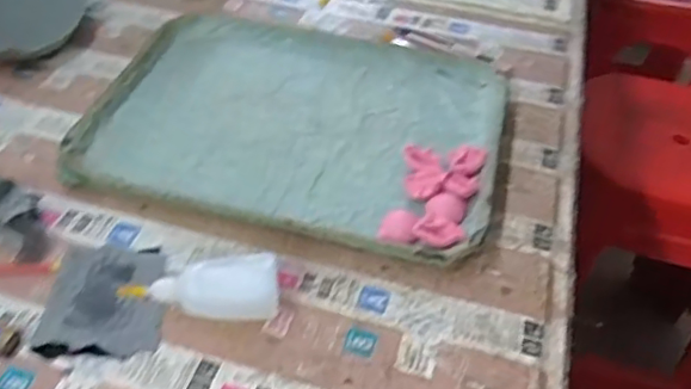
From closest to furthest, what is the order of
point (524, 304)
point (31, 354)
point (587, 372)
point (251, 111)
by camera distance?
1. point (31, 354)
2. point (524, 304)
3. point (251, 111)
4. point (587, 372)

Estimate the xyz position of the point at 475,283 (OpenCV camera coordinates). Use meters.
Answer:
(0.091, 0.063, 0.481)

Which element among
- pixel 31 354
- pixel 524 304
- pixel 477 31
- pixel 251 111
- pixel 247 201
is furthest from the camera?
pixel 477 31

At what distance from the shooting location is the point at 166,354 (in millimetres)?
422

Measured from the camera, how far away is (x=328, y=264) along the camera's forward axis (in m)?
0.48

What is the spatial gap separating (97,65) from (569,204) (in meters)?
0.46

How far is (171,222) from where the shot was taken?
51.0cm

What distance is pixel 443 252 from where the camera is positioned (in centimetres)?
47.4

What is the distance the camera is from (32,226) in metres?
0.48

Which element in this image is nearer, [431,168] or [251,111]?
[431,168]

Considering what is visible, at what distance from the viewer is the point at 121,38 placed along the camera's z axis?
687mm

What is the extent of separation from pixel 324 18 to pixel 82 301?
41.7cm

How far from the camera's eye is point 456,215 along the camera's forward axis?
0.51 meters

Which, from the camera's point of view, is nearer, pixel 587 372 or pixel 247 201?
pixel 247 201

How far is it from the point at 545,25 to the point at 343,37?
227 mm

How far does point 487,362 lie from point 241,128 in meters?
0.29

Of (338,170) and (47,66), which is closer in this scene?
(338,170)

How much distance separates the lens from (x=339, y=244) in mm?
495

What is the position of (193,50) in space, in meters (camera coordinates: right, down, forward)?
(-0.150, -0.142, 0.660)

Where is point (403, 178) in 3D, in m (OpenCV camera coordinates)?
(0.047, -0.013, 0.543)

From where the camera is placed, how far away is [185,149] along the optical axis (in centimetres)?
55.9

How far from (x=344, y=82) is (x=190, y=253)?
23.6 cm

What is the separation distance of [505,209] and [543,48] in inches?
9.82
